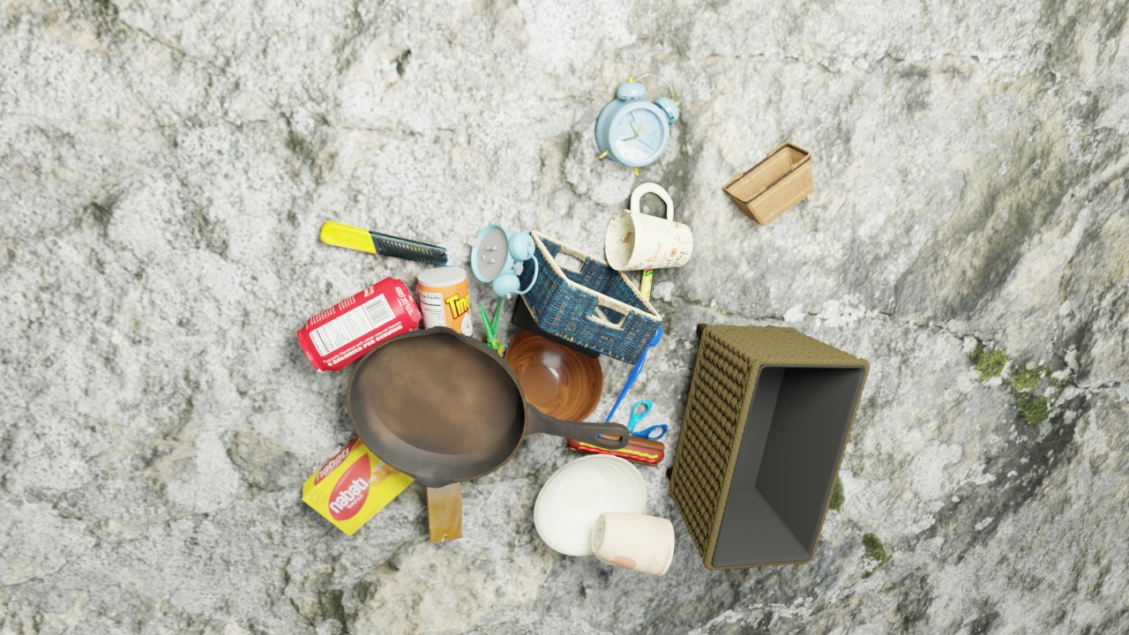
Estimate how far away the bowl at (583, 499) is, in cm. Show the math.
Edge pixels: (534, 504), (647, 503)
Physical size across the view ≈ 17.1 cm
Size in the image = √((647 - 534)² + (504 - 503)²) = 113 px
Focal length ≈ 810 px
Distance = focal length · physical size / size in the image = 810 · 17.1 / 113 = 122.6 cm
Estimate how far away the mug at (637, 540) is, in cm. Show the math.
Edge pixels: (590, 543), (674, 543)
Physical size across the view ≈ 12.5 cm
Size in the image = 674 - 590 = 84 px
Distance = focal length · physical size / size in the image = 810 · 12.5 / 84 = 120.5 cm
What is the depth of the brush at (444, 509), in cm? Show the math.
Edge pixels: (443, 486), (447, 540)
Physical size across the view ≈ 7.9 cm
Size in the image = √((447 - 443)² + (540 - 486)²) = 54 px
Distance = focal length · physical size / size in the image = 810 · 7.9 / 54 = 118.5 cm
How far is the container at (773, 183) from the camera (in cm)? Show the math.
Edge pixels: (736, 205), (809, 153)
Physical size across the view ≈ 12.4 cm
Size in the image = √((809 - 736)² + (205 - 153)²) = 90 px
Distance = focal length · physical size / size in the image = 810 · 12.4 / 90 = 111.6 cm
